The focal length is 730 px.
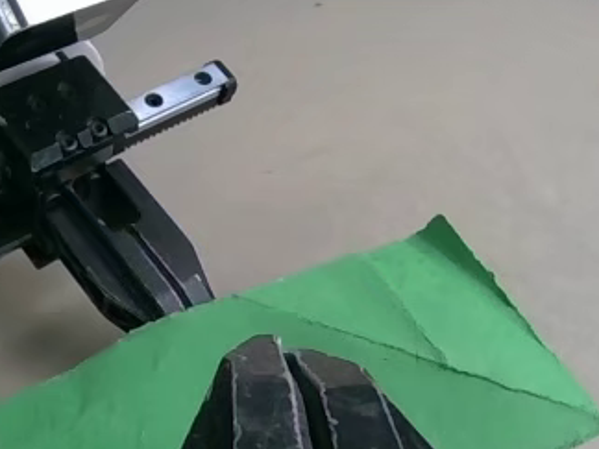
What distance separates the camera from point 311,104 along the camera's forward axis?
326 mm

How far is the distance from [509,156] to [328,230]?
0.075 meters

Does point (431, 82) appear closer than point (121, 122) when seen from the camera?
No

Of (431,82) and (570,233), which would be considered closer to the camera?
(570,233)

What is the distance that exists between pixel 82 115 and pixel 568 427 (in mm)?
157

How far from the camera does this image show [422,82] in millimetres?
327

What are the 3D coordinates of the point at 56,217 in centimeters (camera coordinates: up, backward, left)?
(0.2, -21.0, 7.2)

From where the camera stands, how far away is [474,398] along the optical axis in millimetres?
198

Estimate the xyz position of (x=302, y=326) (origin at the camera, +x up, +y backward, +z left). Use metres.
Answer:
(-0.030, -0.213, -0.001)

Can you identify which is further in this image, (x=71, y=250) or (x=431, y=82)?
(x=431, y=82)

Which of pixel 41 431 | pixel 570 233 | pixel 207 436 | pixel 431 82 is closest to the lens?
pixel 207 436

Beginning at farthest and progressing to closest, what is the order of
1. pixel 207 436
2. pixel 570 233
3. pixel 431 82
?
pixel 431 82 > pixel 570 233 > pixel 207 436

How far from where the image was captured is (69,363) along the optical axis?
0.230 meters

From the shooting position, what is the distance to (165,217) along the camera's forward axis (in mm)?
220

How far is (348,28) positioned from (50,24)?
0.222 meters

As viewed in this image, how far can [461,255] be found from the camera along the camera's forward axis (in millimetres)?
237

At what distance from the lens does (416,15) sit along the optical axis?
0.373 metres

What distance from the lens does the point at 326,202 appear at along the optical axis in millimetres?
275

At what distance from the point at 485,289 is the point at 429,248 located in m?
0.024

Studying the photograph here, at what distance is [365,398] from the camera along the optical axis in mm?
77

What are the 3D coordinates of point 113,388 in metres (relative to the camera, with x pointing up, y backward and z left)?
(-0.046, -0.198, 0.052)

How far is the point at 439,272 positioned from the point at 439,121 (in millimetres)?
92

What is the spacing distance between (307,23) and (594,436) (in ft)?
0.857
